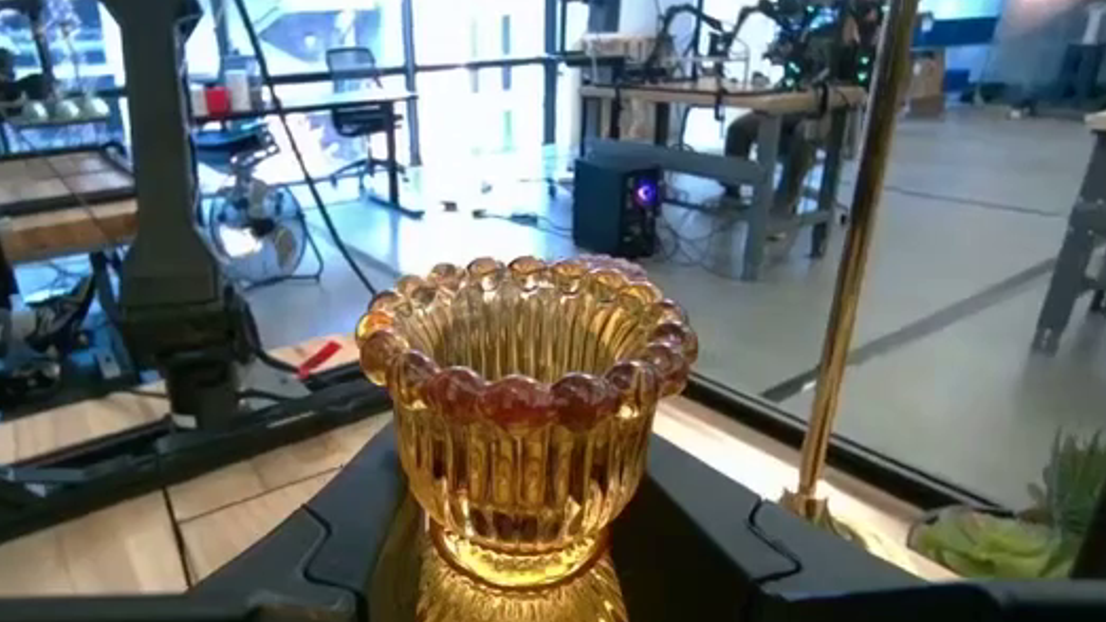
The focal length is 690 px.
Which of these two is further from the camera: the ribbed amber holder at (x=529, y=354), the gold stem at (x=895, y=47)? the gold stem
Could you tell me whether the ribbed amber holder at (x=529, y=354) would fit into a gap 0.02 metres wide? no
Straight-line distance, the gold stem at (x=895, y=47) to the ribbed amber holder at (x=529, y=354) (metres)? 0.13 metres
